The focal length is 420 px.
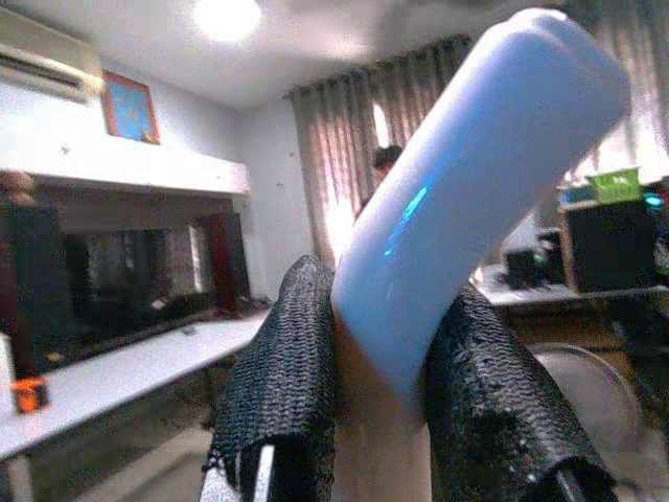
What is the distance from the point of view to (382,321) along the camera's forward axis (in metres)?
0.073

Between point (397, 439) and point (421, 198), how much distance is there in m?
0.046

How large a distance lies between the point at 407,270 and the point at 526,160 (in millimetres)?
27

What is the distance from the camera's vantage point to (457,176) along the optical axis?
70mm

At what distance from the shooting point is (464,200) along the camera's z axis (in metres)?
0.070

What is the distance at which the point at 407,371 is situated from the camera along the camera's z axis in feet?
0.243

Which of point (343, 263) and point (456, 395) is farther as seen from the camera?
point (343, 263)

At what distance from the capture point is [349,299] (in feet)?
0.253

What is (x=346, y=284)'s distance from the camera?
0.258 ft

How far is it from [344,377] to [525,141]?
52 mm

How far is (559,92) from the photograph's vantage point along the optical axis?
67mm

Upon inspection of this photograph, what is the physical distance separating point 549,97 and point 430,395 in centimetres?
5.2

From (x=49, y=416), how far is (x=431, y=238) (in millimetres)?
1233

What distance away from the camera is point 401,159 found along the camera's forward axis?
0.081 meters

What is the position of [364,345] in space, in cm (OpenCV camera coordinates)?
(0.5, 1.8, 7.6)

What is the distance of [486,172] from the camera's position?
7.0cm

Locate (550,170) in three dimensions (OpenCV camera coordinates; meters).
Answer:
(0.036, -0.012, 0.071)

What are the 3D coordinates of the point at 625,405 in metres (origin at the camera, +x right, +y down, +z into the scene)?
(0.805, 0.445, 1.166)

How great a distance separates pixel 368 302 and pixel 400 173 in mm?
24
